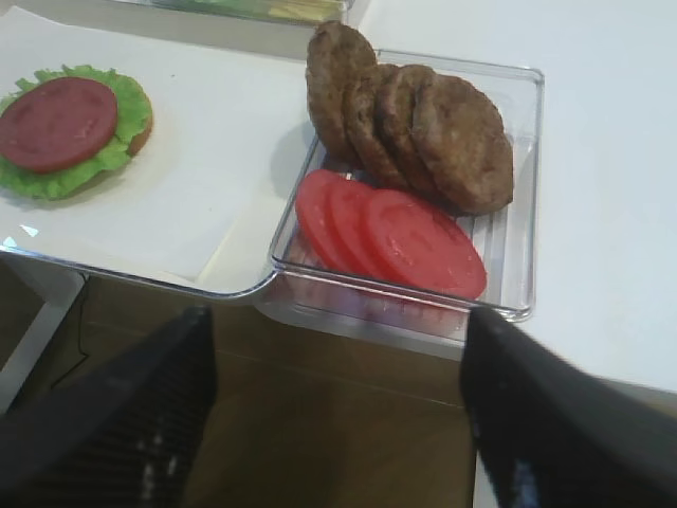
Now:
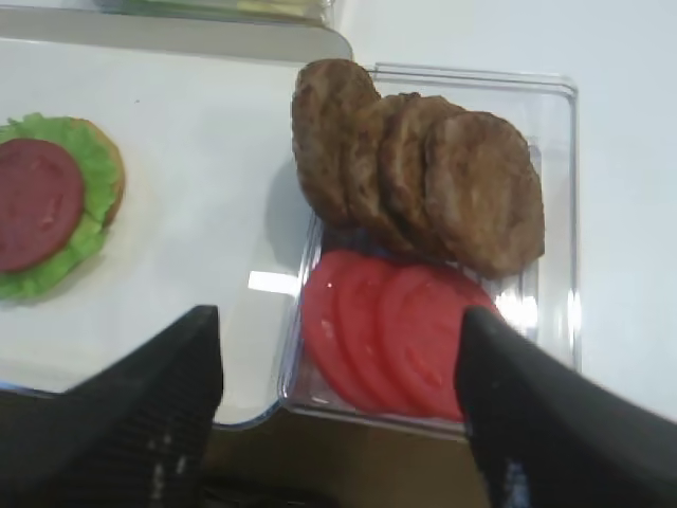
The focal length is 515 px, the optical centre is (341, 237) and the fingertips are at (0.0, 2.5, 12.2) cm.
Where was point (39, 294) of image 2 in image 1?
[60, 198]
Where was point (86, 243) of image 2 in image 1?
[111, 159]
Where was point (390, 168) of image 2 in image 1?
[385, 102]
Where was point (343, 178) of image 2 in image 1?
[344, 108]
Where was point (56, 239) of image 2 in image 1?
[87, 147]
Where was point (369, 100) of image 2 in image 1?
[372, 63]
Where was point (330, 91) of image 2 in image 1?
[341, 43]
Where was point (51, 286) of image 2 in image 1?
[72, 192]
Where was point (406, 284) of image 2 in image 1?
[390, 199]
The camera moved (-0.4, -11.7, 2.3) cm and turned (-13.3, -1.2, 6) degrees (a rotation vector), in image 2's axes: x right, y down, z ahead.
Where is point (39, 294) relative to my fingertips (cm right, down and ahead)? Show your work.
Match in image 1: (60, 198)
Lens distortion: small
Without the rotation = (60, 198) rotated by (13.3, 1.2, -6) degrees = (54, 105)
Shift in y = 105 - 294 = -189 px
Pixels from centre = 105 - 237 = -132 px
Depth = (focal length * move down - pixels from centre * move ahead) / shift = (515 * (-11.7) - (-132) * 2.3) / (-189) = (-6025.5 - (-303.6)) / (-189) = -5721.9 / (-189) = 30.3 cm
Right of the camera ≈ -17.6 cm
Down from the camera ≈ 3.3 cm
From the fingertips = (right, down, depth) - fingertips = (-17.6, 3.3, 30.3) - (0.0, 2.5, 12.2) = (-17.6, 0.8, 18.1) cm
Is that point where the fingertips would close? no
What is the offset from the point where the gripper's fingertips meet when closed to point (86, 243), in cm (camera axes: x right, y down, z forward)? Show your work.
Match in image 1: (111, 159)
Lens distortion: small
Without the rotation = (111, 159) rotated by (13.3, 1.2, -6) degrees = (97, 58)
Shift in y = 58 - 243 = -185 px
Pixels from centre = 58 - 237 = -179 px
Depth = (focal length * move down - pixels from centre * move ahead) / shift = (515 * (-11.7) - (-179) * 2.3) / (-185) = (-6025.5 - (-411.7)) / (-185) = -5613.8 / (-185) = 30.3 cm
Right of the camera ≈ -14.9 cm
Down from the camera ≈ 0.4 cm
From the fingertips = (right, down, depth) - fingertips = (-14.9, 0.4, 30.3) - (0.0, 2.5, 12.2) = (-14.9, -2.1, 18.1) cm
Is that point where the fingertips would close? no
